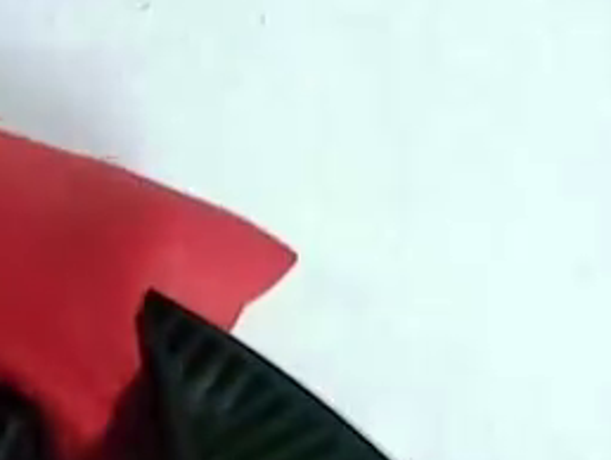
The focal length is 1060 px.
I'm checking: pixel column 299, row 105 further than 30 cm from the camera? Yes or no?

No

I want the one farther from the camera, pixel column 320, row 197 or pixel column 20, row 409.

Pixel column 320, row 197

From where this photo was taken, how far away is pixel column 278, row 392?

About 11.6 cm

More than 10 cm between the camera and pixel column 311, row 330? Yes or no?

Yes

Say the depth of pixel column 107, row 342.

About 12.7 cm

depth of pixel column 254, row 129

About 23.2 cm

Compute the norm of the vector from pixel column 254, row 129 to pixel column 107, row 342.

About 11.1 cm

